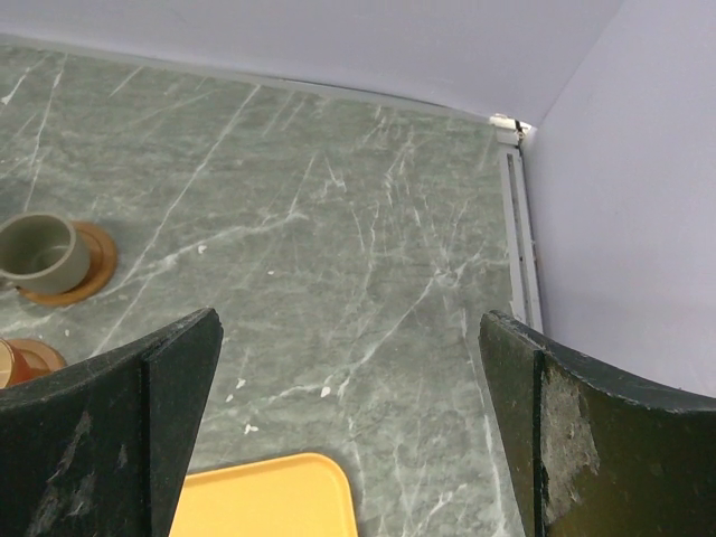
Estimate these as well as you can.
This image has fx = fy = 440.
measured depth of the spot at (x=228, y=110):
0.548 m
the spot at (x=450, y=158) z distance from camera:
0.568 m
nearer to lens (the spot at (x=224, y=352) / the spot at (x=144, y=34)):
the spot at (x=224, y=352)
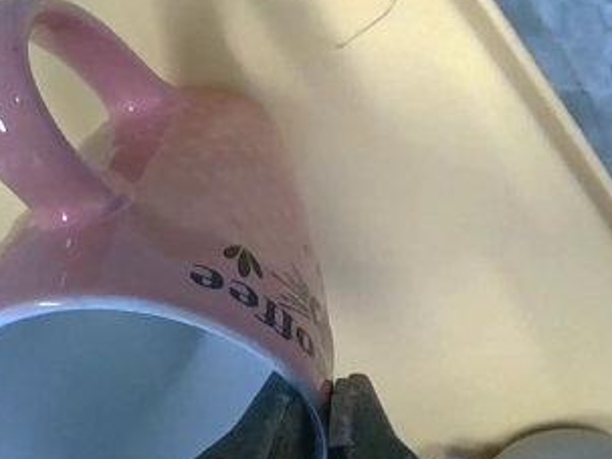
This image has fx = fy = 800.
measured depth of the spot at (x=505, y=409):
0.261 m
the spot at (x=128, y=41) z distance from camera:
0.184 m
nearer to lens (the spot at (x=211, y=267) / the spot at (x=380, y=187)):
the spot at (x=211, y=267)
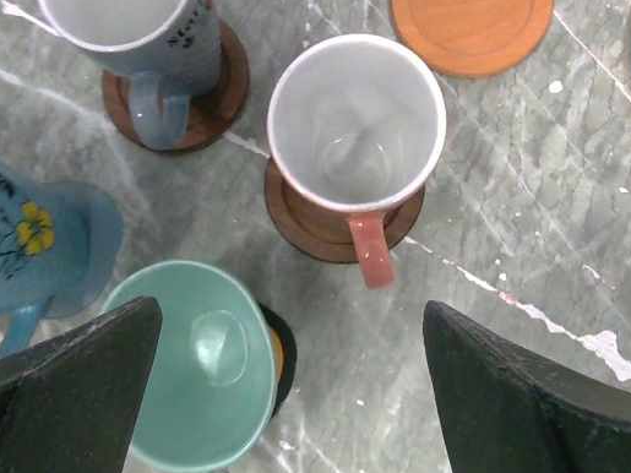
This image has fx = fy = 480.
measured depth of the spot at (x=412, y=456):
0.260 m
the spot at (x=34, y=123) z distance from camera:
0.297 m
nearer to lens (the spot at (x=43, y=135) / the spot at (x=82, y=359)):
the spot at (x=82, y=359)
